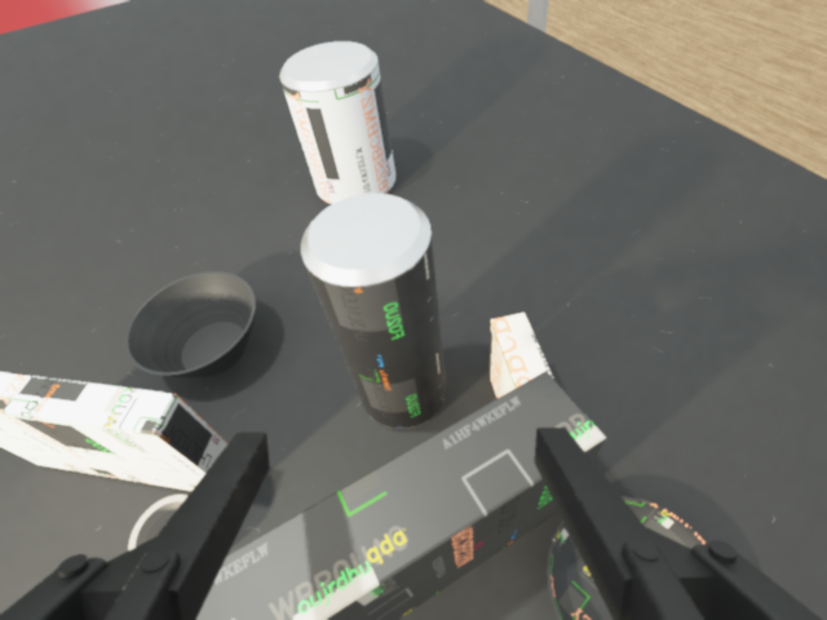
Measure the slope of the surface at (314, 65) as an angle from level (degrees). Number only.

0

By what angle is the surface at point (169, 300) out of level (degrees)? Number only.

64

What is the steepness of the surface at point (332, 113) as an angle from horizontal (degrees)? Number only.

90

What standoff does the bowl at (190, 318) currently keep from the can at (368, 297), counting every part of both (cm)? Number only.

7

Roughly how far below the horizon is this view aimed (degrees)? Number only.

51

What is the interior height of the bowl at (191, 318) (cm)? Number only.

3

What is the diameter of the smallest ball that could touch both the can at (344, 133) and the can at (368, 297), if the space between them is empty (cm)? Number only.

16

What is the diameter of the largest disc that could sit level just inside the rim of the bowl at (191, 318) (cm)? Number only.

8

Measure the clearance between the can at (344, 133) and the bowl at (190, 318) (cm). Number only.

12

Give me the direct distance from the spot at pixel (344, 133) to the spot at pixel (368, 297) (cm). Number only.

22

